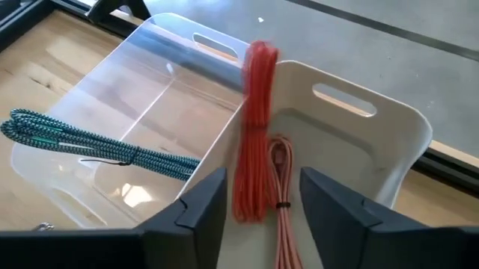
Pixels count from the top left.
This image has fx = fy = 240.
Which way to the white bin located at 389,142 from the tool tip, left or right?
Right

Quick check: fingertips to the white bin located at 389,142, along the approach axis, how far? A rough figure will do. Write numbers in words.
Ten centimetres

